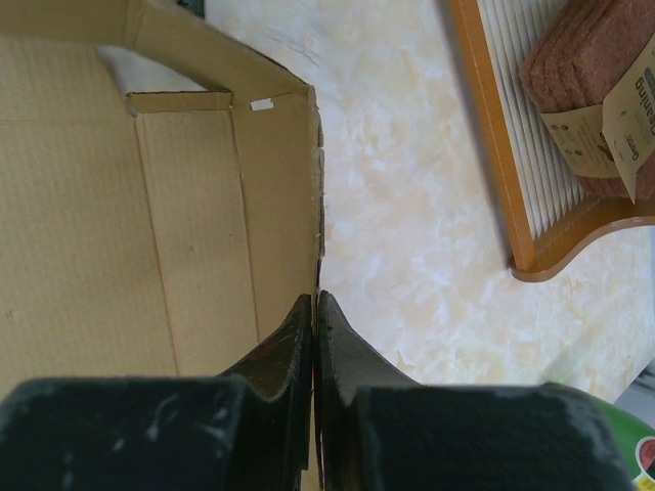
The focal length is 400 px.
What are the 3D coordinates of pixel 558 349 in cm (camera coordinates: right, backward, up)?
(26.0, -44.7, -11.3)

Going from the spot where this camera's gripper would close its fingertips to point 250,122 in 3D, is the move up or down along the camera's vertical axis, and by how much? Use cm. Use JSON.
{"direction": "up", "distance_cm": 8.4}

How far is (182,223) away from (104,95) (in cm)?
7.1

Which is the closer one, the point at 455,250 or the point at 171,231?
the point at 171,231

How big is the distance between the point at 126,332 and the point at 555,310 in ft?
1.362

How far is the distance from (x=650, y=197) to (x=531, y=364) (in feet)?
0.648

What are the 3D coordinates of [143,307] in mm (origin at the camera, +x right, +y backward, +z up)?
(-100, -217, -32)

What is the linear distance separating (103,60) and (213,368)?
17.4cm

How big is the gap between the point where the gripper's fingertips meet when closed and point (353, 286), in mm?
147

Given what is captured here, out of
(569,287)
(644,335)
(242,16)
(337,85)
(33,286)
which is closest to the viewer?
(33,286)

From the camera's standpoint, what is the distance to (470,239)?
0.345 m

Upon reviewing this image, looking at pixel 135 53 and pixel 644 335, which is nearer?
pixel 135 53

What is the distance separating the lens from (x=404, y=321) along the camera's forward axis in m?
0.324

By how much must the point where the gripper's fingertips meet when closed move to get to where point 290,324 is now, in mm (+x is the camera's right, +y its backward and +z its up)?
(-6, 39, -1)

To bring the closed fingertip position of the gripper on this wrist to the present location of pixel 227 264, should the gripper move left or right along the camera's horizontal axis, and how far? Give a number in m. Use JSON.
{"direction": "left", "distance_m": 0.054}

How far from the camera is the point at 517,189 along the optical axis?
0.327 m

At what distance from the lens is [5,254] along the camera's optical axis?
185 mm

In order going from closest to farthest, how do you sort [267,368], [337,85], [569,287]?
[267,368] < [337,85] < [569,287]

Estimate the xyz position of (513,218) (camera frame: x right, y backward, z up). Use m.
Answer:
(0.154, -0.330, 0.025)

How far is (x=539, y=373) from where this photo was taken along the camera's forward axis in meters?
0.438

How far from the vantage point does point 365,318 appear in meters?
0.304

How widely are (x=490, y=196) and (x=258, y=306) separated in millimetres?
226

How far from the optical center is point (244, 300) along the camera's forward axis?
0.240m

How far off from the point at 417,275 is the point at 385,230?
5.1 centimetres

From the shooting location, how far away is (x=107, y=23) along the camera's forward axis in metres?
0.173

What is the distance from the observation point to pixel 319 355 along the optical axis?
0.090m

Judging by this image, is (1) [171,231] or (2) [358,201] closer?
(1) [171,231]
